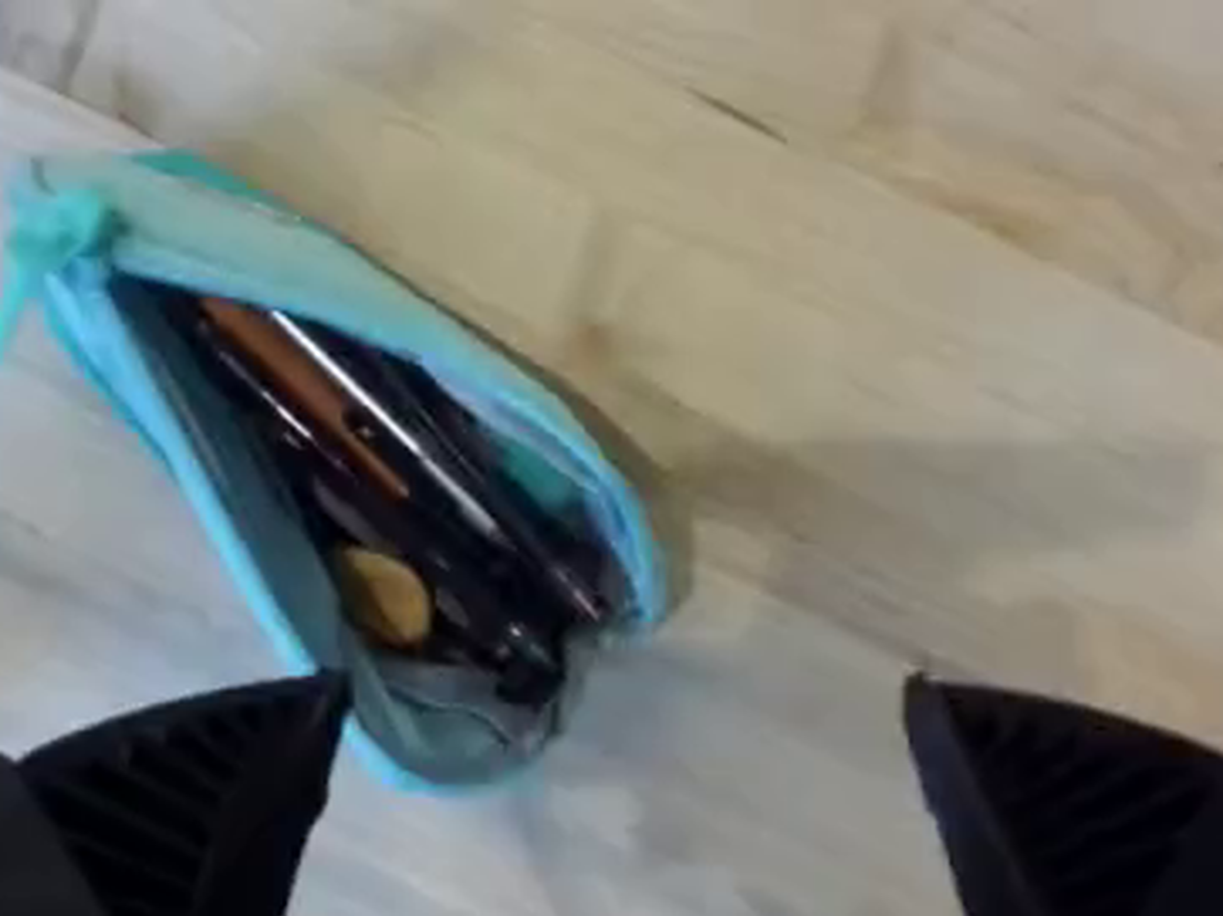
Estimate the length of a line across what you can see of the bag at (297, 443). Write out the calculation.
True size ≈ 8.7 cm
Edge pixels: (210, 529), (440, 305)
Size in the image = √((440 − 210)² + (529 − 305)²) = 321 px
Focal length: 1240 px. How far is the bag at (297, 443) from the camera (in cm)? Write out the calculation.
Depth = focal length × true size / size in the image = 1240 × 8.7 / 321 = 33.6 cm
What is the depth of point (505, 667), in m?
0.389
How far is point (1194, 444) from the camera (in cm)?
40.4
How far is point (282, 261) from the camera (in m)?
0.337
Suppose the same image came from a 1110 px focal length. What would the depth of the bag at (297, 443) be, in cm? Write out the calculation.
Depth = focal length × true size / size in the image = 1110 × 8.7 / 321 = 30.1 cm
